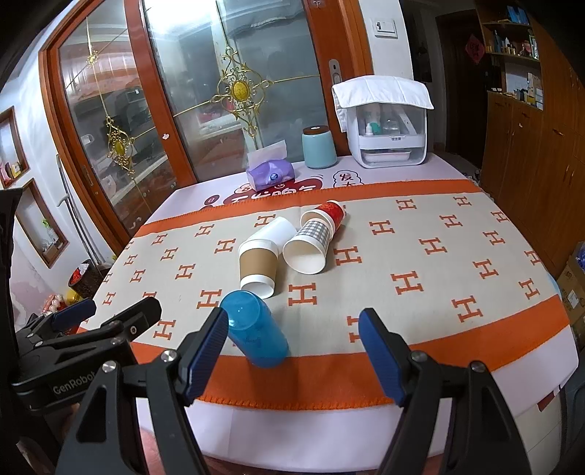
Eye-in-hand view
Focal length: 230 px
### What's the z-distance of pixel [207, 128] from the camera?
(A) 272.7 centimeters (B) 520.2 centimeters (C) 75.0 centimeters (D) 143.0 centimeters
C

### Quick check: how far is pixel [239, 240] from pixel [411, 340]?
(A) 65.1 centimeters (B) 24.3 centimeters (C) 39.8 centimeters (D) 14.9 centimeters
C

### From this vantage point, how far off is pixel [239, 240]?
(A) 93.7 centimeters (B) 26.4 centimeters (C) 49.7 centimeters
C

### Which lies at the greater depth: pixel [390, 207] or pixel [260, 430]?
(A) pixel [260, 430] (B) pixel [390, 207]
B

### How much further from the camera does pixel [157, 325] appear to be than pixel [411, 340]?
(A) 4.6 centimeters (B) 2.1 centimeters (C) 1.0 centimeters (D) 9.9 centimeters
D

